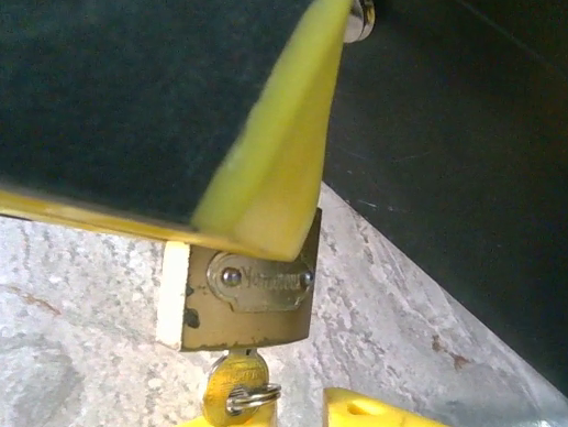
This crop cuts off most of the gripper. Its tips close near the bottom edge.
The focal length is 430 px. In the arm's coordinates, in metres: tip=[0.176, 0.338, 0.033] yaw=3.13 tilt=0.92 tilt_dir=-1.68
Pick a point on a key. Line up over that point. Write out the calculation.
Key: at (240, 389)
Where the gripper would land: (292, 419)
Error right in the image ≈ -0.013 m
Error up in the image ≈ 0.001 m
Image right, in the arm's axes = (cos(yaw), sin(yaw)) = (cos(3.13), sin(3.13)) = (-1.000, 0.012)
Image up, in the arm's axes = (-sin(yaw), cos(yaw)) = (-0.012, -1.000)
Move = error right × image right + error up × image up = -0.013 × (-1.000, 0.012) + 0.001 × (-0.012, -1.000) = (0.013, -0.001) m
Goal = tip + move = (0.176, 0.338) + (0.013, -0.001) = (0.189, 0.337) m
Distance to move = √(0.013² + (-0.001)²) = 0.013 m
Lined up already (within 0.02 m)? 0.013 < 0.02, so yes
